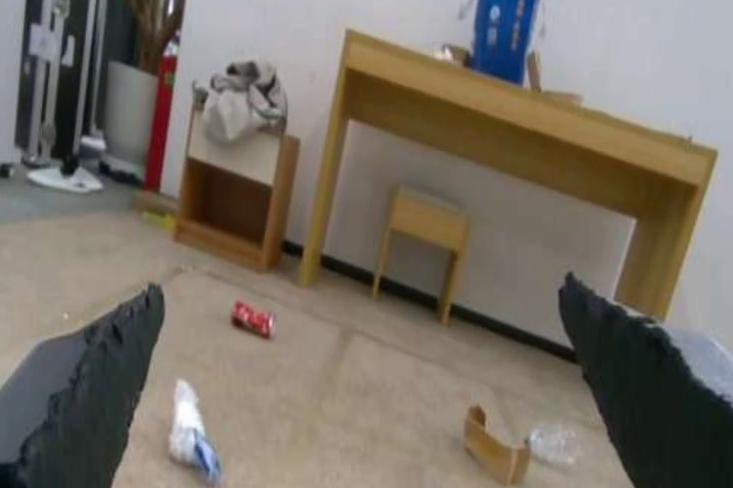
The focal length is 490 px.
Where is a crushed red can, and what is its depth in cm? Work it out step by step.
Position in the image: (246, 317)
Edge pixels: (232, 311), (274, 327)
Size in the image = √((274 − 232)² + (327 − 311)²) = 45 px
Actual size ≈ 12.8 cm
Depth = focal length × actual size ÷ size in the image = 490 × 12.8 ÷ 45 = 139.4 cm
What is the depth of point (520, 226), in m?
2.290
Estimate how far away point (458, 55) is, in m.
1.944
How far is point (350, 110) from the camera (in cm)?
225.4
